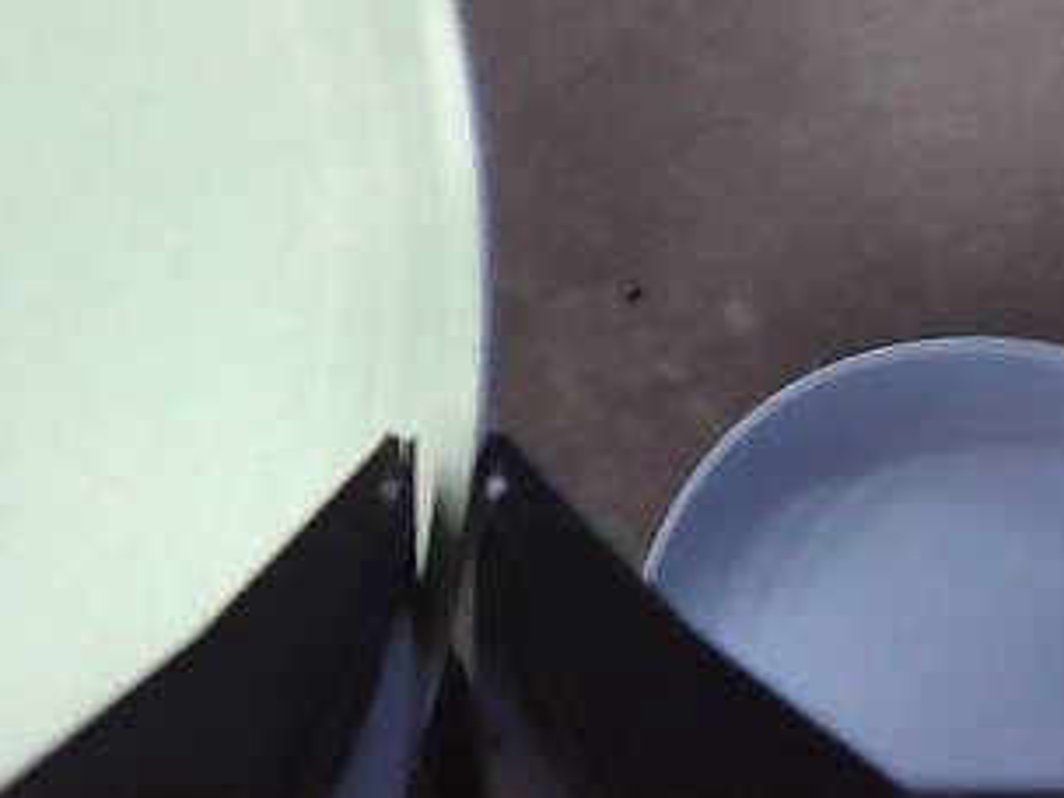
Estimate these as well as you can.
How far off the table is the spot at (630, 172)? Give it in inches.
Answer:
It's 0 inches up.
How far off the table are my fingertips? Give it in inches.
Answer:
The drop is 8 inches.
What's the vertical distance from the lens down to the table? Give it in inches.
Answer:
The camera is at 11 inches.
